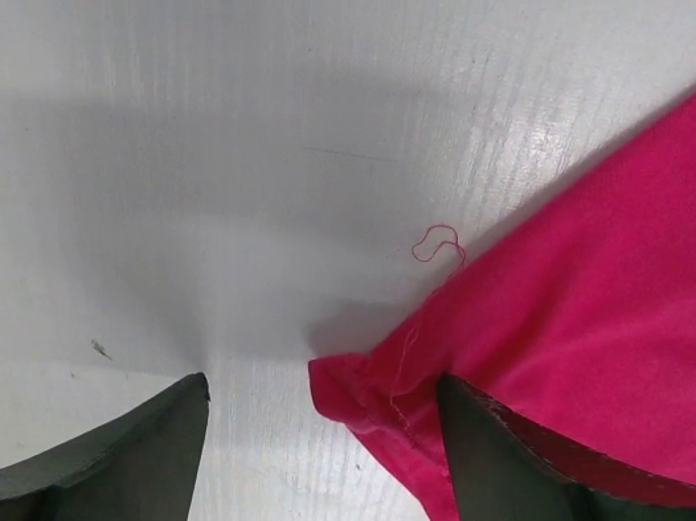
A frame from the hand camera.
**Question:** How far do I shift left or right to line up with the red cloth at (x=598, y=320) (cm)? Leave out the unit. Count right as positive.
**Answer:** +7.6

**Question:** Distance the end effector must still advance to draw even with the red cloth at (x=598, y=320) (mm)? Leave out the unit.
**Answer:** 9

